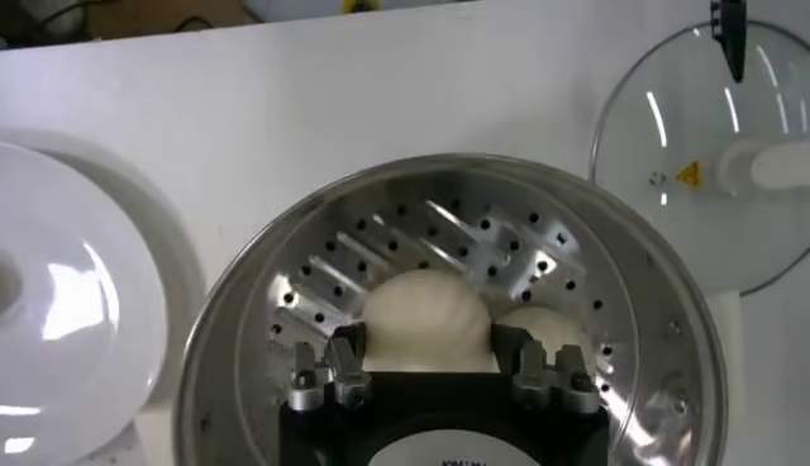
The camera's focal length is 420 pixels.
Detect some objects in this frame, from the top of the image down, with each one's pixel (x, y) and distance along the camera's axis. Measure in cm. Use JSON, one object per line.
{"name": "glass pot lid", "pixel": [719, 166], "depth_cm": 43.6}
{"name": "metal steamer pot", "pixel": [523, 233], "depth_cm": 28.1}
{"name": "white plate", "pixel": [84, 331], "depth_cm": 40.4}

